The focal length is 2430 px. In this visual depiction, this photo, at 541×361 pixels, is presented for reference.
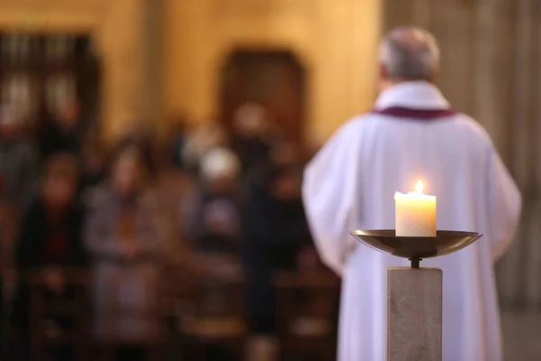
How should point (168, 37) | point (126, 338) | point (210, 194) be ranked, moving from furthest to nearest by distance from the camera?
point (168, 37), point (210, 194), point (126, 338)

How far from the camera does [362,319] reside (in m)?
9.48

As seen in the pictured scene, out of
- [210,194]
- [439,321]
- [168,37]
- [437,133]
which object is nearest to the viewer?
[439,321]

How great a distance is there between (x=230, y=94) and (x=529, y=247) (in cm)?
2137

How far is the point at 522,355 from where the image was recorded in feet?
52.2

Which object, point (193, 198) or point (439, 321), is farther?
point (193, 198)

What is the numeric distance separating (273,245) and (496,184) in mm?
7653

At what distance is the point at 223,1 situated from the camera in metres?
40.8

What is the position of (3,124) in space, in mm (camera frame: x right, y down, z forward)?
(-2876, -597, 26172)

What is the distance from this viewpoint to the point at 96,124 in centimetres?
3772

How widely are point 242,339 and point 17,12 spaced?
2255cm

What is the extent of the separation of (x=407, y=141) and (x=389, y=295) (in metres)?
2.88

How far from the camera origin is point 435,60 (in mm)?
9367

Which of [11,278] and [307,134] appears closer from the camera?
[11,278]

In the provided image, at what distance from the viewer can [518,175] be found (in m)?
19.9

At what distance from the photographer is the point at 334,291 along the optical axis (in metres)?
16.4

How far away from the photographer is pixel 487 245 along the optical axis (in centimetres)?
939

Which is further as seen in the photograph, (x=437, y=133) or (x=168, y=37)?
(x=168, y=37)

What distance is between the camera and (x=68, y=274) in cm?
1594

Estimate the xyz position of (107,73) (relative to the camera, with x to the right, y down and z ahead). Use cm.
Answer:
(-251, -165, 3753)

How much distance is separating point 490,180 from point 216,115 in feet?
102

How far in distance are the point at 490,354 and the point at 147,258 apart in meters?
7.03

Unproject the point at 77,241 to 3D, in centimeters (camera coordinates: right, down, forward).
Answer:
(-132, 42, 1659)
